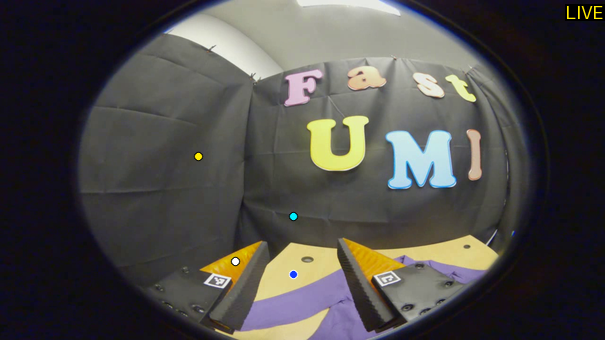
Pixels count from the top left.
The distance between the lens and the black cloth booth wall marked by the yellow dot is 76.4 cm.
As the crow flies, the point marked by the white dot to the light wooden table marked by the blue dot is 54.4 cm.
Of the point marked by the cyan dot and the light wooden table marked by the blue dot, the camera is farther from the point marked by the cyan dot.
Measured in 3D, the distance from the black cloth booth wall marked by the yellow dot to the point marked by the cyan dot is 72.1 cm.
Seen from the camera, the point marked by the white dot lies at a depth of 9.6 cm.
